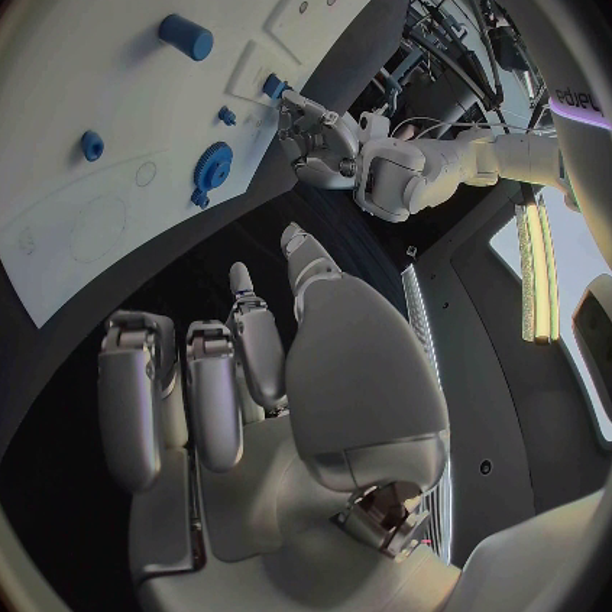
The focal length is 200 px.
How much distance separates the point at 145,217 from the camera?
0.545ft

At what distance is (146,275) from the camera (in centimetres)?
24.2

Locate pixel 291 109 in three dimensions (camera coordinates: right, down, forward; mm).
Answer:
(-16, -212, 213)

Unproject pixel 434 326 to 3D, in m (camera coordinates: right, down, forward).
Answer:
(1.567, 0.199, 2.099)

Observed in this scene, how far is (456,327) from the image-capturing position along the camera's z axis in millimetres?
1812

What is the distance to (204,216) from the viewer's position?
0.306m

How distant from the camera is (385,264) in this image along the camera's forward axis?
259.1 cm

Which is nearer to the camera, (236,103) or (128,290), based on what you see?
(236,103)

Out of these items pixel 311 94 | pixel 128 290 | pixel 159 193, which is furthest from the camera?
pixel 311 94

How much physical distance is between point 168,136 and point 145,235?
0.107 metres

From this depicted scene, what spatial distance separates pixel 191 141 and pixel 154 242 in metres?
0.126

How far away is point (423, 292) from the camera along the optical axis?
99.26 inches

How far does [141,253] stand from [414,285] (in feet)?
10.465

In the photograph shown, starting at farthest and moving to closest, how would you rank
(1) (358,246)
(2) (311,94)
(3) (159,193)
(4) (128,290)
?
(1) (358,246)
(2) (311,94)
(4) (128,290)
(3) (159,193)

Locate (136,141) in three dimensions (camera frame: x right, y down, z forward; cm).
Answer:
(-13.4, -10.6, 9.8)

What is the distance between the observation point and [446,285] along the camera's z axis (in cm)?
218.2

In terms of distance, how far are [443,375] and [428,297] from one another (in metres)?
0.986

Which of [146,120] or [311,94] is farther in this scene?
[311,94]

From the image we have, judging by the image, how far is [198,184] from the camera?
20.6 cm

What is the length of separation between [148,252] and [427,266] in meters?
3.219

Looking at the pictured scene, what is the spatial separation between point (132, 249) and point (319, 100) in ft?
1.380

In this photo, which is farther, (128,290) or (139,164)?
(128,290)

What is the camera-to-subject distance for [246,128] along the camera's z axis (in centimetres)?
22.4
